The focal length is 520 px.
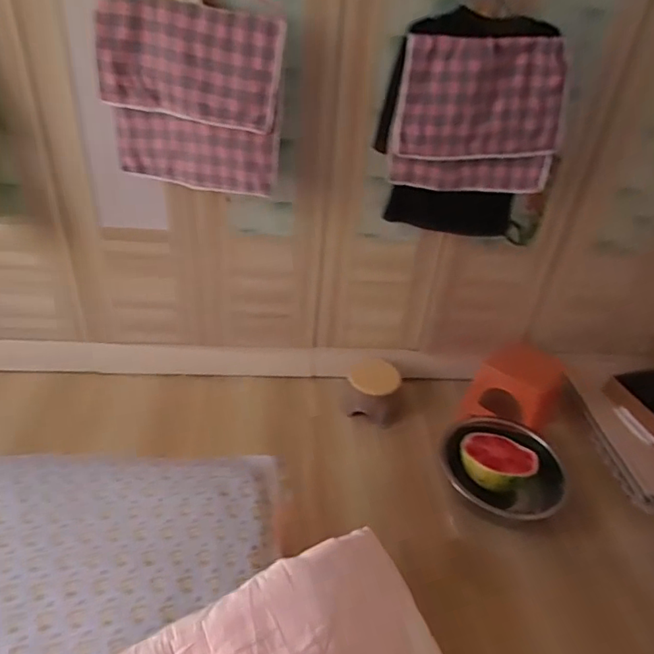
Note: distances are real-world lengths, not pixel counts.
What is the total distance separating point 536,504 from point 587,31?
145.1 cm

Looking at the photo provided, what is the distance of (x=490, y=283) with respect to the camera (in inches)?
77.07

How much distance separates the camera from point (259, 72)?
1.36m

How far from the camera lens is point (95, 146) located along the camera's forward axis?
1.54 m

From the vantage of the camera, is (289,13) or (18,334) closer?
(289,13)

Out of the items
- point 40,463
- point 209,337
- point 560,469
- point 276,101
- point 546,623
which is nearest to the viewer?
point 40,463

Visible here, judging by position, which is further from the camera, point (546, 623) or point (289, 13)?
point (546, 623)

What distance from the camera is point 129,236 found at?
1717 millimetres

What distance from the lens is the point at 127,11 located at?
1.29 meters

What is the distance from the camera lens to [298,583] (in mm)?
400

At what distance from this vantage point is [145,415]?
1.99 meters

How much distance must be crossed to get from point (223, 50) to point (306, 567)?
4.332 ft

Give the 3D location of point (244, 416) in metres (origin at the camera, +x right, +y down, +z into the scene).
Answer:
(-0.316, 0.347, 1.989)

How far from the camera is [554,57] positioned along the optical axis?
1432 millimetres

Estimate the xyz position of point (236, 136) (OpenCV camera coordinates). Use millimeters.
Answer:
(-252, -528, 1435)

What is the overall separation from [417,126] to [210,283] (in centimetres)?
87.6

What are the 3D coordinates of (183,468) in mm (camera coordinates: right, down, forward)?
(-281, 277, 1011)

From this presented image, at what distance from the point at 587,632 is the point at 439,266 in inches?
49.19

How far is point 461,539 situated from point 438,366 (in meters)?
0.64

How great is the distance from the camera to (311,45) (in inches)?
56.32

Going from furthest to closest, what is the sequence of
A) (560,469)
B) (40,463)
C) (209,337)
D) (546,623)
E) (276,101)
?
(209,337)
(560,469)
(546,623)
(276,101)
(40,463)

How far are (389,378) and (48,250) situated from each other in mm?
1334

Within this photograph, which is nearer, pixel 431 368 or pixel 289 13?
pixel 289 13
